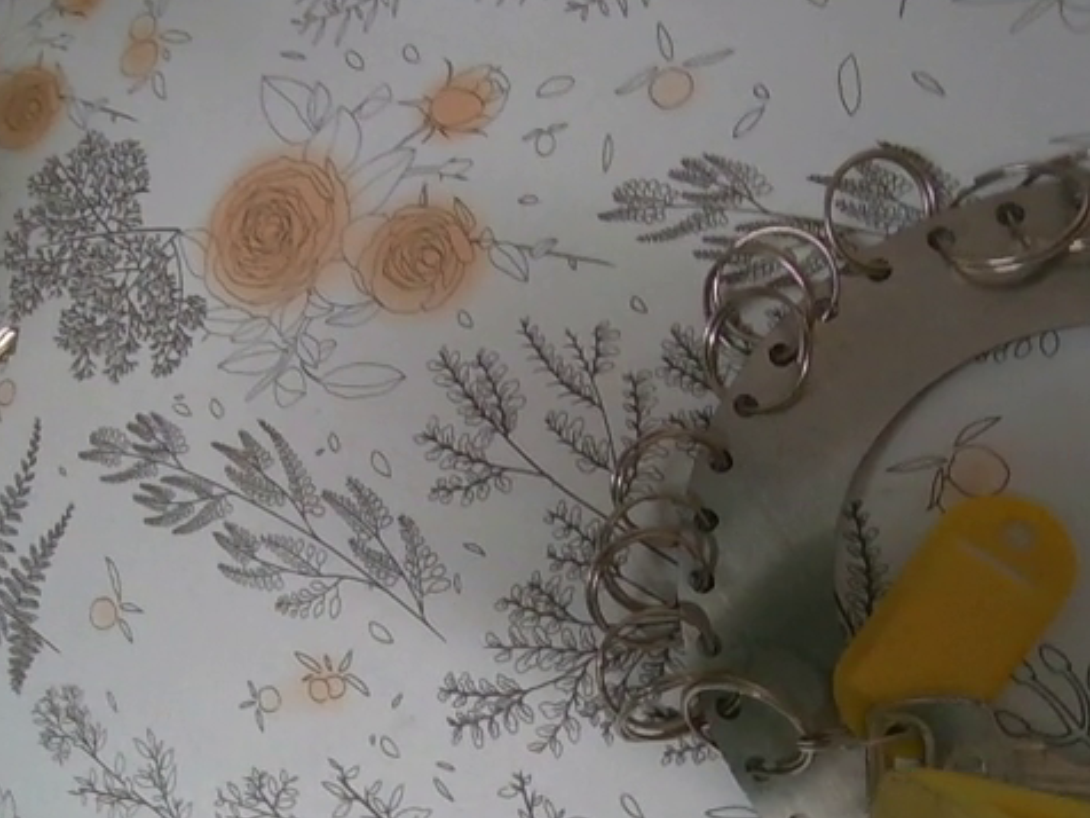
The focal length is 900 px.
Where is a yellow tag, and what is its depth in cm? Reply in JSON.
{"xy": [985, 583], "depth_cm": 14.7}
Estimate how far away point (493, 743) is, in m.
0.178
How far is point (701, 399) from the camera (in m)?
0.176
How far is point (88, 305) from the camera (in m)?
0.243
